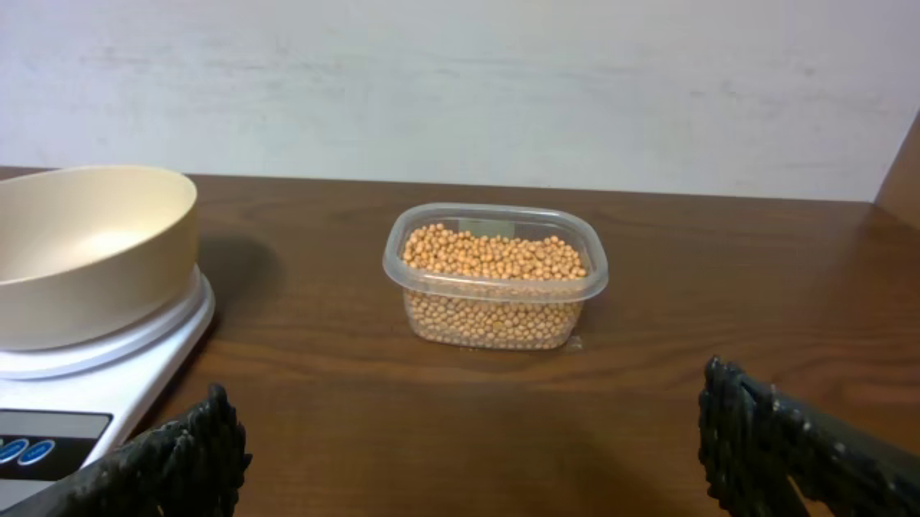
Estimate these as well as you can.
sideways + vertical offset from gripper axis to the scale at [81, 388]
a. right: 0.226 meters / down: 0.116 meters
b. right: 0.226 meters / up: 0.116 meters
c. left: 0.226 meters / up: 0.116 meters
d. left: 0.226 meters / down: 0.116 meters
d
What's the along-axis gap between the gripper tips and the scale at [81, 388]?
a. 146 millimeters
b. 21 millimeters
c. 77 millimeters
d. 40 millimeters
a
